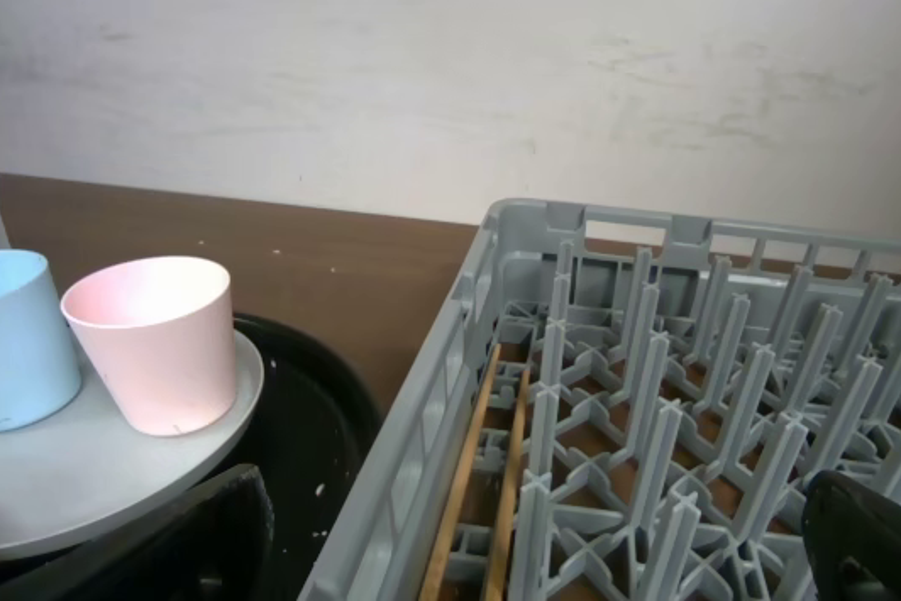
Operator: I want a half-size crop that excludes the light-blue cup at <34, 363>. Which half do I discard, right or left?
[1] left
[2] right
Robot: 1
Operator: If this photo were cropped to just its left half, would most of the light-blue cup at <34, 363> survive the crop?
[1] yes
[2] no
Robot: 1
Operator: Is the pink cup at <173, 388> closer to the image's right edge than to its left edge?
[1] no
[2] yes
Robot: 1
